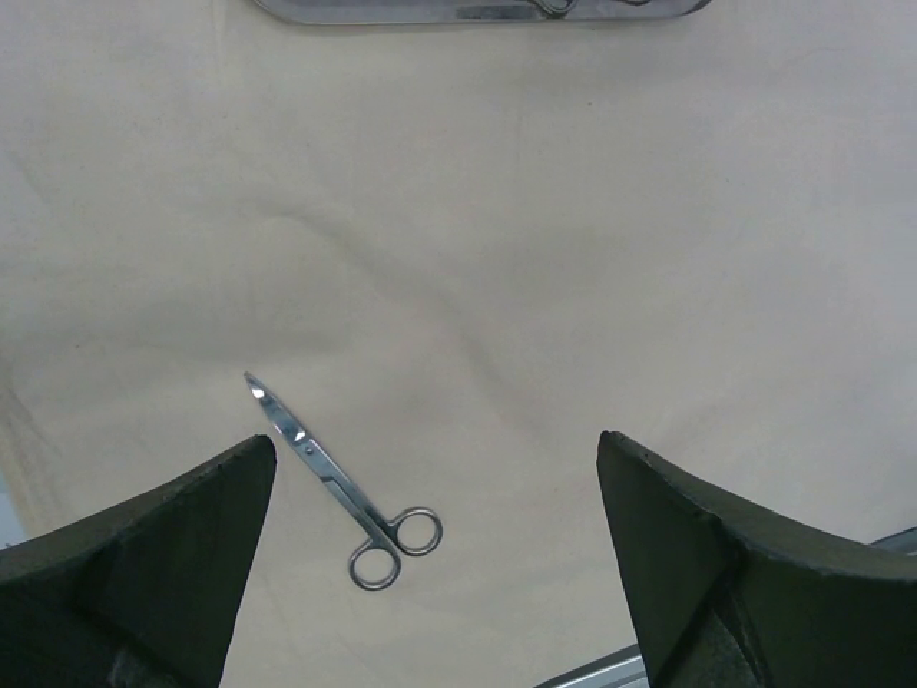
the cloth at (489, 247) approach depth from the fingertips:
146 millimetres.
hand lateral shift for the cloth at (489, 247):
Right by 20 millimetres.
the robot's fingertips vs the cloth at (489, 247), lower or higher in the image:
Lower.
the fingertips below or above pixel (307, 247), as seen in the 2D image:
Below.
